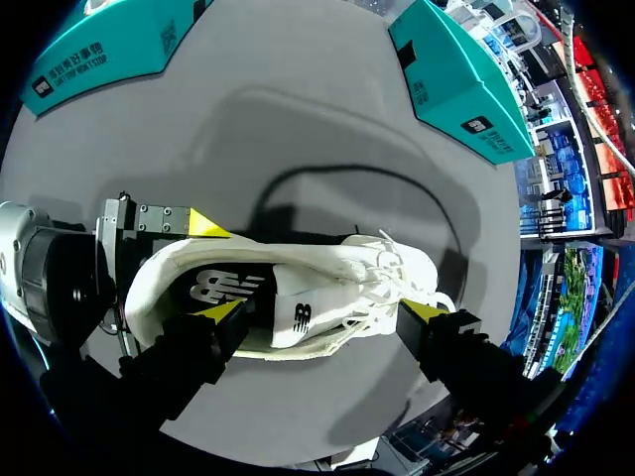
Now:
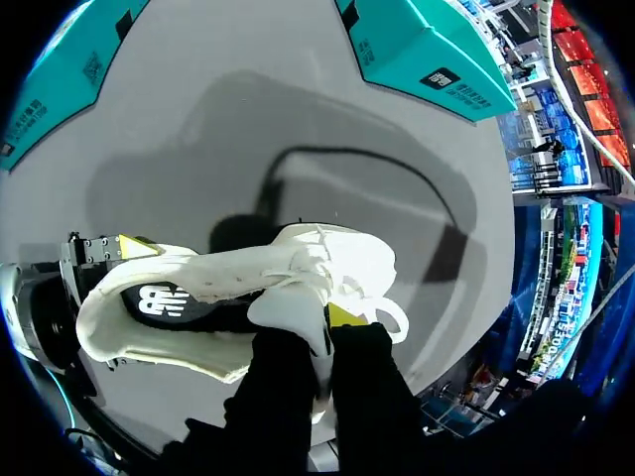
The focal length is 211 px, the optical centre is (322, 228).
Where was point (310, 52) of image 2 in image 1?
[374, 82]
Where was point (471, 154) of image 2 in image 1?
[491, 195]
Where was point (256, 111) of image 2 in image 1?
[330, 126]
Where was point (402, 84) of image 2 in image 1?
[445, 126]
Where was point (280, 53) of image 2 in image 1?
[350, 77]
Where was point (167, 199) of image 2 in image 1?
[234, 187]
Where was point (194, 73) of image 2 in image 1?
[273, 74]
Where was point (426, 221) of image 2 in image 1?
[452, 250]
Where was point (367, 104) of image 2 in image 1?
[417, 139]
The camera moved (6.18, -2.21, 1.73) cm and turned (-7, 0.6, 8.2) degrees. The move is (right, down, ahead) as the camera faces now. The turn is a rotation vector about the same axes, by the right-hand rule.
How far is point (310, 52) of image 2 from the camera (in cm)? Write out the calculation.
Same point in image 1: (374, 82)
Lens distortion: too large to triangulate
Estimated depth ~ 22.5 cm
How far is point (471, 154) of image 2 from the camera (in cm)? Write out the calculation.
Same point in image 1: (491, 195)
Lens distortion: too large to triangulate
Estimated depth ~ 37.1 cm
